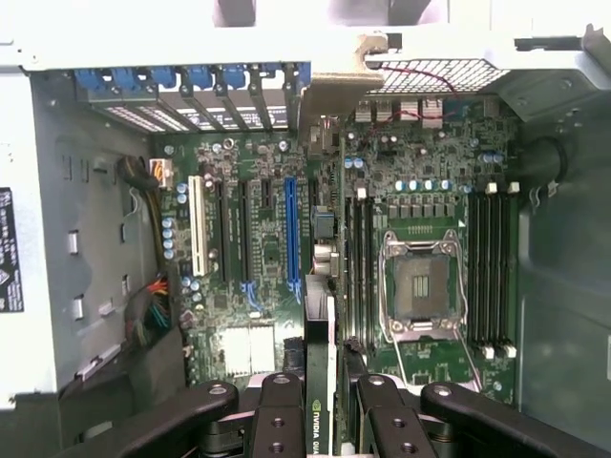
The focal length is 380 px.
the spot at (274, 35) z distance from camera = 180 mm
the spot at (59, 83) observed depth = 205 mm
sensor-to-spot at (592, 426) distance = 260 mm
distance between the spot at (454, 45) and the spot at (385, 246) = 189 mm
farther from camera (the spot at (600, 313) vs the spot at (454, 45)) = the spot at (600, 313)
